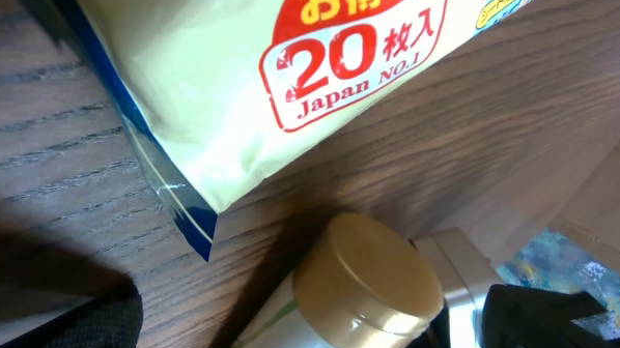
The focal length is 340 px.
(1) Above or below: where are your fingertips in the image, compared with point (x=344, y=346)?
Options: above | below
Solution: above
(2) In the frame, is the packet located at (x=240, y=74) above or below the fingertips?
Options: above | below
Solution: above
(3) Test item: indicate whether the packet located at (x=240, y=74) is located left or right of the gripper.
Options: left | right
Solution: left
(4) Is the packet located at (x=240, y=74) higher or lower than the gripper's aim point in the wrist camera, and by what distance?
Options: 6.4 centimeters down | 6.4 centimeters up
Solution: 6.4 centimeters up
